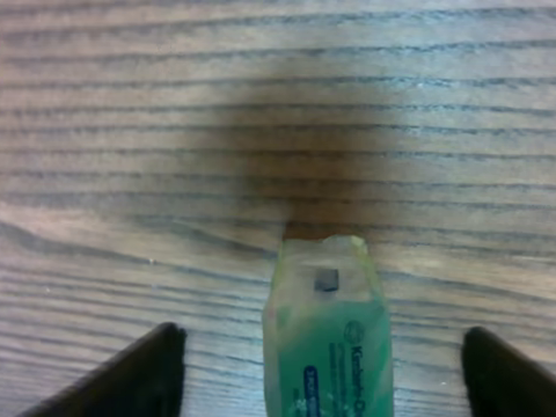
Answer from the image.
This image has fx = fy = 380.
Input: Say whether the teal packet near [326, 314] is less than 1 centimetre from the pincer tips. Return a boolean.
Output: False
